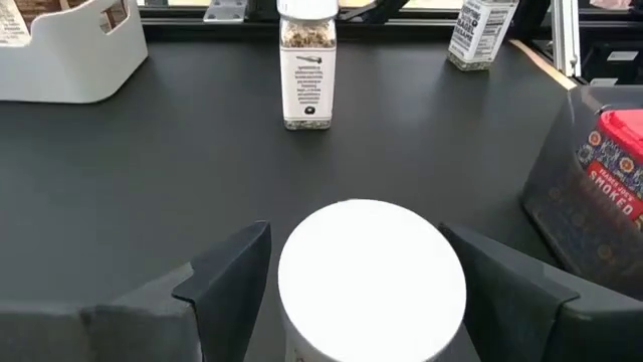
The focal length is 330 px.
Input: Relative to the camera, is the white tray at (75, 50) nearer than the round white lid at (371, 279)? Return a boolean.
Output: false
Input: Let me know the depth of the surface at (37, 168). Report lengths in cm.
Output: about 24.4 cm
Input: What's the distance to the surface at (45, 154) from the camera position? Report lengths in cm.
Output: about 25.6 cm
